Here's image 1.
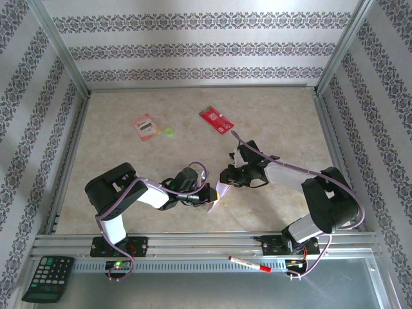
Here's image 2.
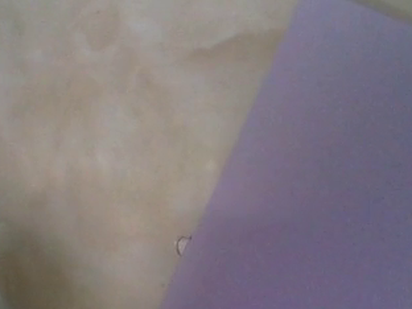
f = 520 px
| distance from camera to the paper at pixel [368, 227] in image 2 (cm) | 9.5 |
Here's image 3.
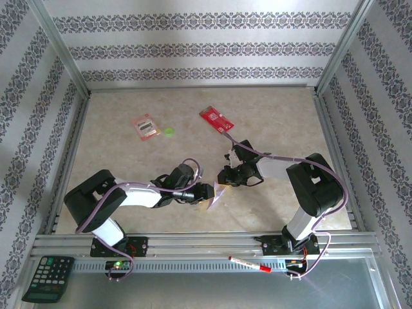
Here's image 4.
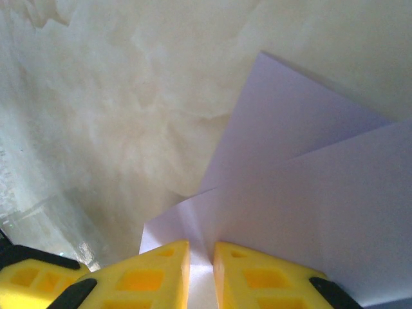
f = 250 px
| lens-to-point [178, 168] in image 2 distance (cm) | 11.6 |
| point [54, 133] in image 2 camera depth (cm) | 13.6 |
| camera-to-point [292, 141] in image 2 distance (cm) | 10.1 |
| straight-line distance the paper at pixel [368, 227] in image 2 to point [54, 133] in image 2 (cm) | 8.2 |
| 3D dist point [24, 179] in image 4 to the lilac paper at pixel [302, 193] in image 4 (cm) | 24.2 |
